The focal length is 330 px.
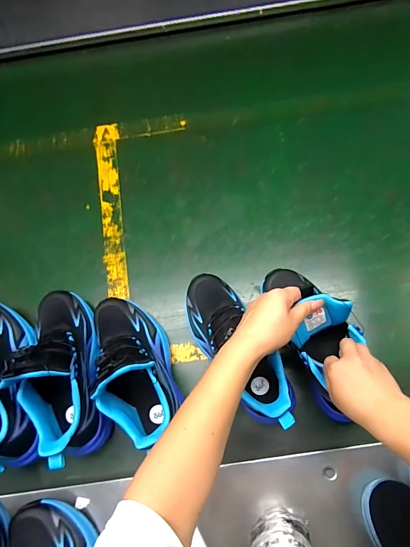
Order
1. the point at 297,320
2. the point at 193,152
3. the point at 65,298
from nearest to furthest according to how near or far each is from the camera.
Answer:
the point at 297,320
the point at 65,298
the point at 193,152

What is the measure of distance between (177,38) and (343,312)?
24.40 inches

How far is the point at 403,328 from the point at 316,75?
489mm

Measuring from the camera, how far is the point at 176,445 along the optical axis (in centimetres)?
25.0

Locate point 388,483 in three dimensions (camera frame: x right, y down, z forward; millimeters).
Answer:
(233, 264, 335)

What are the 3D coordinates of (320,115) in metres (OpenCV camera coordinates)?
(0.213, -0.263, 0.645)

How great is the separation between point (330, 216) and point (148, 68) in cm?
43.2

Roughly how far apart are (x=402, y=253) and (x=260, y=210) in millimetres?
245

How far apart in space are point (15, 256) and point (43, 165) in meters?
0.17

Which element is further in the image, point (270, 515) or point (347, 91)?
point (347, 91)

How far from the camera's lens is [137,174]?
25.61 inches

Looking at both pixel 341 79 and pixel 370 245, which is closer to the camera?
pixel 370 245

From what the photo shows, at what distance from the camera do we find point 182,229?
597 mm

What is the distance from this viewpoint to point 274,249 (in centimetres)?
56.1

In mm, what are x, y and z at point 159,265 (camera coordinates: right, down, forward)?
(-71, -2, 576)

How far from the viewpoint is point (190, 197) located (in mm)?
620

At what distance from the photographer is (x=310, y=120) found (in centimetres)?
64.4

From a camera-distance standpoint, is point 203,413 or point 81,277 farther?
point 81,277

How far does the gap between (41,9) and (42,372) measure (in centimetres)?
71.0

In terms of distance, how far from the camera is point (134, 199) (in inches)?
24.89

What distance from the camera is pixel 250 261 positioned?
0.56m

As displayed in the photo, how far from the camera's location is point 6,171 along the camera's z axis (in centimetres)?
69.9

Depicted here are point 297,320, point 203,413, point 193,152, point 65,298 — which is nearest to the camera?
point 203,413
